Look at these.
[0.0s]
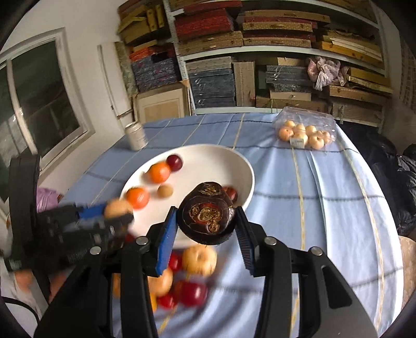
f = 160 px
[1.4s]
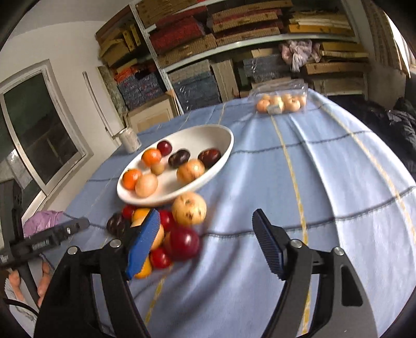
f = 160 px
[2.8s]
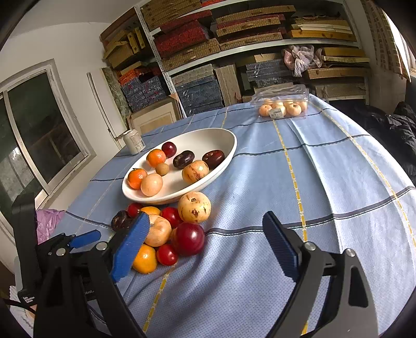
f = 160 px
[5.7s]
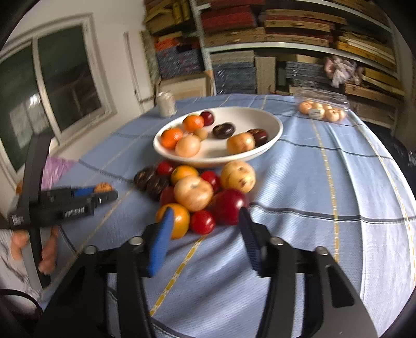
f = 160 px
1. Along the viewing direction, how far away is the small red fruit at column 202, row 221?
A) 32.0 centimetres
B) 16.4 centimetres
B)
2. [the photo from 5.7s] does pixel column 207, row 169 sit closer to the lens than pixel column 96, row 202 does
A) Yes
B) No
B)
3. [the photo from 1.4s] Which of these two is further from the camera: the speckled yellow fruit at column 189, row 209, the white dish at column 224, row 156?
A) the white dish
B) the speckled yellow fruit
A)
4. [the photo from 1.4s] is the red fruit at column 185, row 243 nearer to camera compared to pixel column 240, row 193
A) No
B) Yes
B)
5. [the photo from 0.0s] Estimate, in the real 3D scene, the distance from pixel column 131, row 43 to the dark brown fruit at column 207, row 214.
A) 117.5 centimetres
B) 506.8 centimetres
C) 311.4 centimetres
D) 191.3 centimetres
D)
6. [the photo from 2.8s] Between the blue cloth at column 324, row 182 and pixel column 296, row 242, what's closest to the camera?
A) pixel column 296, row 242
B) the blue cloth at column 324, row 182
A)
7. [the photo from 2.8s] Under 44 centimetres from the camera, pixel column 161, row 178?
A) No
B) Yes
B)
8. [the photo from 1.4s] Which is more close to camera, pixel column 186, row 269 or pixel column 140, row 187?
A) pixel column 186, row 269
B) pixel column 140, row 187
A)
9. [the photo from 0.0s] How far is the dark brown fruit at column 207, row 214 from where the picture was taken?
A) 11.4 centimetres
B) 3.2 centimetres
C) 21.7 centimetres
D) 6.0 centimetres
A)
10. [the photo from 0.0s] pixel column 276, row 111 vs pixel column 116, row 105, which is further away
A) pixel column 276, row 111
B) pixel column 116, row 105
B)
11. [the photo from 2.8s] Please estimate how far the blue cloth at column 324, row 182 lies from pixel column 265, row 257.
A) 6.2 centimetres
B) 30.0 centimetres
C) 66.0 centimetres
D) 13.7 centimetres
D)
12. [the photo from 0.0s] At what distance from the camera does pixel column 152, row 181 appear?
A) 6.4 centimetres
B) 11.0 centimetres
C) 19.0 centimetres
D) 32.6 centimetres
D)
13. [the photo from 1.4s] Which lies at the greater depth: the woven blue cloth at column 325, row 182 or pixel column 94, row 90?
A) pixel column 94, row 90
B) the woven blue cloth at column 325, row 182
A)
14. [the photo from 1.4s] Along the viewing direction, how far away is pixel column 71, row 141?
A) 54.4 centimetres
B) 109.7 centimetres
B)
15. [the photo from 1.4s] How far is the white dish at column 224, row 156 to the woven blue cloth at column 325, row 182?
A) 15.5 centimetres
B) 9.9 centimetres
A)
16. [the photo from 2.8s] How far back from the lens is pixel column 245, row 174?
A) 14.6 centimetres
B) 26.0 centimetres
B)
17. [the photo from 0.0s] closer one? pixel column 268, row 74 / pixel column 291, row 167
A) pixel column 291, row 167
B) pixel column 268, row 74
A)
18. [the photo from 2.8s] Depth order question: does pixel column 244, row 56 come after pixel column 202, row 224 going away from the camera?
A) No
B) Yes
B)
